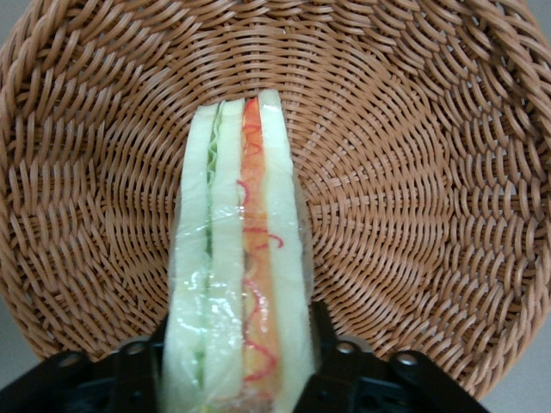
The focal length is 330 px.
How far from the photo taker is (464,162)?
0.19 meters

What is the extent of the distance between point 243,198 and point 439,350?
0.15 meters

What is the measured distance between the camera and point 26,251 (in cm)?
17.6

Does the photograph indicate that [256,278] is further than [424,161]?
No

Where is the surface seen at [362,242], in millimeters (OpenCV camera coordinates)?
(52, 19, 206)

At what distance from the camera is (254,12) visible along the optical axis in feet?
0.58

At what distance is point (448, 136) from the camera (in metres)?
0.19

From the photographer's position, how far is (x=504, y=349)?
0.17 m

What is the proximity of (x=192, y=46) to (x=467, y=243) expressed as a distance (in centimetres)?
19.4

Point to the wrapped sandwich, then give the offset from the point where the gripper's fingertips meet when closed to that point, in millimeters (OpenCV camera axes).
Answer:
[241, 284], offset (-2, -24, -36)

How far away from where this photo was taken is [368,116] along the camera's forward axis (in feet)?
0.63

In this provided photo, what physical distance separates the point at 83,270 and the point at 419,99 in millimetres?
223

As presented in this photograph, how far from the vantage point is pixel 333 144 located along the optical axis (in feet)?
0.65

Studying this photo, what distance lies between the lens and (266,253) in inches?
5.28

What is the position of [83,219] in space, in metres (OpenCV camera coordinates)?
(-0.117, 0.005, 0.201)

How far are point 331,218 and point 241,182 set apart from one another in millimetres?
81

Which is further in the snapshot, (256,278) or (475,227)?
(475,227)

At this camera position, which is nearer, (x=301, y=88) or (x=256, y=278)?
(x=256, y=278)
